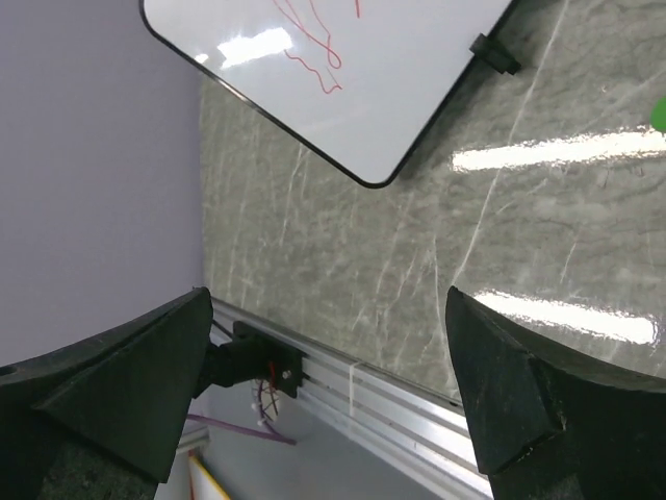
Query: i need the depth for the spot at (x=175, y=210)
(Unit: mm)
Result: Around 822 mm.
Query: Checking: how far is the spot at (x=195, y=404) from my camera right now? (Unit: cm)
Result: Around 87.4 cm.
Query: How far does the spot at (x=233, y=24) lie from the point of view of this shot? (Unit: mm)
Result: Around 367 mm.
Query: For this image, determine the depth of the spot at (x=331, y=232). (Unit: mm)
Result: Around 502 mm.
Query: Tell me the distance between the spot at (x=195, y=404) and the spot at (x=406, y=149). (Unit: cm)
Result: Around 76.1 cm.
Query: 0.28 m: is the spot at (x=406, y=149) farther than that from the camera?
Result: Yes.
